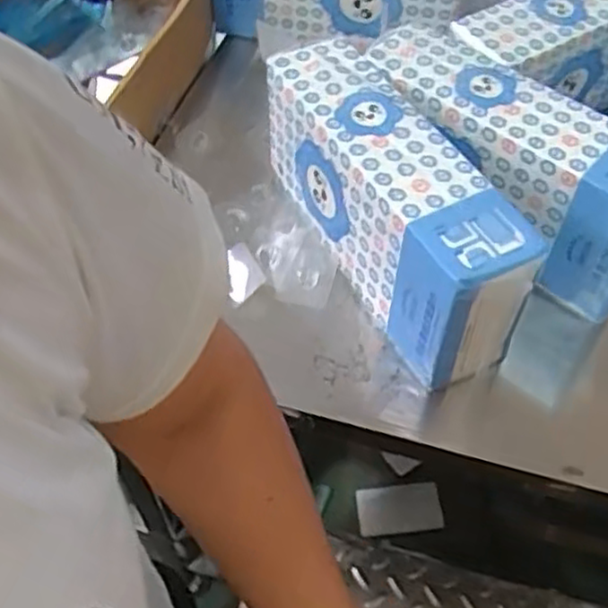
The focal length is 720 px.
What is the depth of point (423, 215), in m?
0.617
